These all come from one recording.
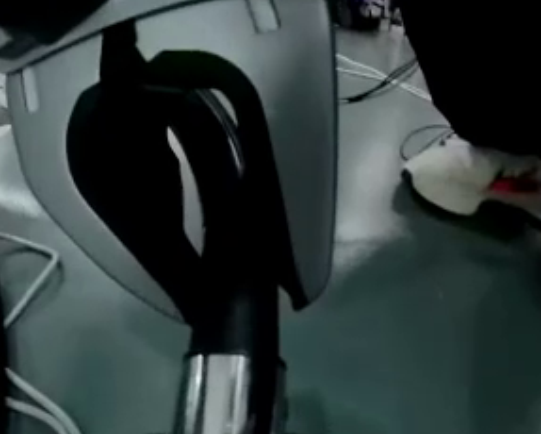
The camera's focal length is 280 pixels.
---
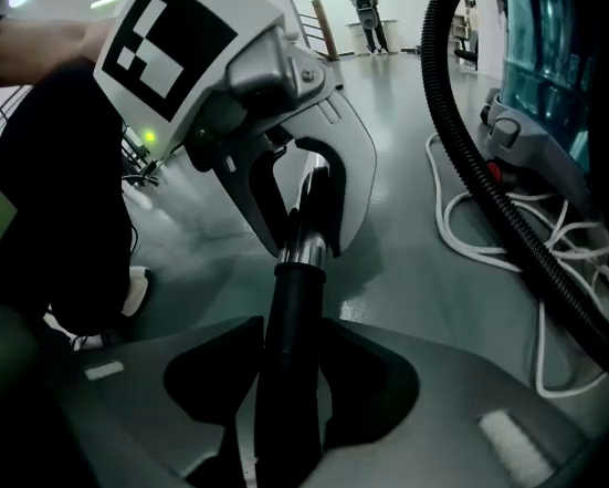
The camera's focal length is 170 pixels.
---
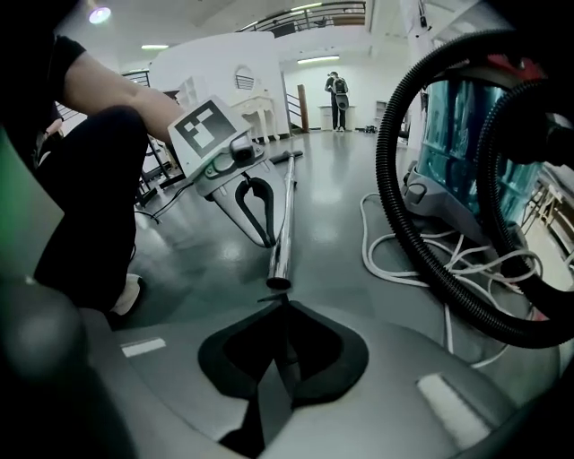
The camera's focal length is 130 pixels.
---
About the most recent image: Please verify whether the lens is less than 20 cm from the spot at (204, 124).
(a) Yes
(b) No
a
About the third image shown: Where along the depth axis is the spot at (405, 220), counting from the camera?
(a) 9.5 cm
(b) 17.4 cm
b
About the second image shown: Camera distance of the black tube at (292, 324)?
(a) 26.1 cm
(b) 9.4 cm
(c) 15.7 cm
b
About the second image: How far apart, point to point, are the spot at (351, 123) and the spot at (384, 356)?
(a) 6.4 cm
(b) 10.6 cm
b
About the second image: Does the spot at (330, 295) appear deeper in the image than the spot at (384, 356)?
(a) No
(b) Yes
b
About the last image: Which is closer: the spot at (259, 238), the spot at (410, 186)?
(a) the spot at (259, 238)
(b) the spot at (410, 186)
a
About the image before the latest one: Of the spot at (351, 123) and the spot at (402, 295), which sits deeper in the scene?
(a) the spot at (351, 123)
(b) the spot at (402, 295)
b
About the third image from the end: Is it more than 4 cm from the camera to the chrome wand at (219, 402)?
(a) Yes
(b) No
a
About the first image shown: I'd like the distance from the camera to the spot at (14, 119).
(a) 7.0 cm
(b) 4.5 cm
a
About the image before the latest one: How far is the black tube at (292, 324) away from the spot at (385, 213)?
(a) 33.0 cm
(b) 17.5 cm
b
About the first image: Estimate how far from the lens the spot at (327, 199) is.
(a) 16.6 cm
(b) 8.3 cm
b
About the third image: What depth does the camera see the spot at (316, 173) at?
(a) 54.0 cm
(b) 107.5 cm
a
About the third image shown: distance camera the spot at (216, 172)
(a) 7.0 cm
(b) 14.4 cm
b
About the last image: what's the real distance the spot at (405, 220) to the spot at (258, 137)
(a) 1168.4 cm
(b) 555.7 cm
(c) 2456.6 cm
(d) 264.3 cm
d
